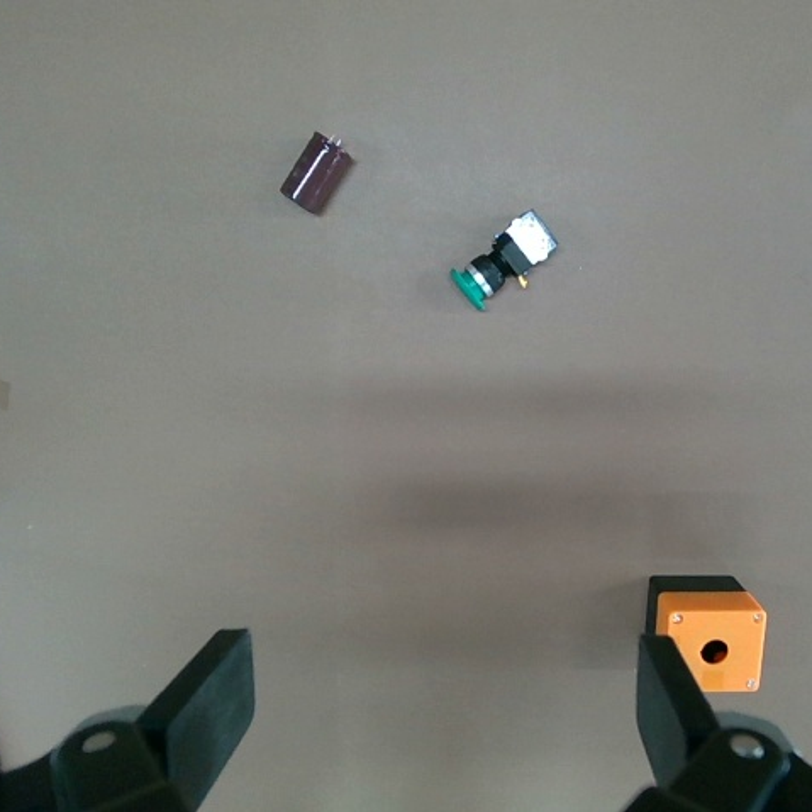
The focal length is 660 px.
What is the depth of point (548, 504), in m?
0.552
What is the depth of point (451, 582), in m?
0.564
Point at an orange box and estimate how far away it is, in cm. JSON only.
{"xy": [711, 636], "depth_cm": 51.3}
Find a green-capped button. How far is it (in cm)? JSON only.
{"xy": [500, 266], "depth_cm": 49.2}
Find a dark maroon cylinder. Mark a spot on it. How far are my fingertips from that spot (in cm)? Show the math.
Where the fingertips would meet: pixel (451, 648), depth ≈ 16.4 cm
Dark maroon cylinder: pixel (317, 170), depth ≈ 47.3 cm
Ahead = object depth − fingertip depth = 47.3 − 16.4 = 30.9 cm
Right of the fingertips ≈ -11.7 cm
Down from the fingertips ≈ -23.3 cm
Distance = √(ahead² + right² + down²) = √(30.9² + (-11.7)² + (-23.3)²) = 40.4 cm
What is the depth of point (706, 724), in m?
0.115
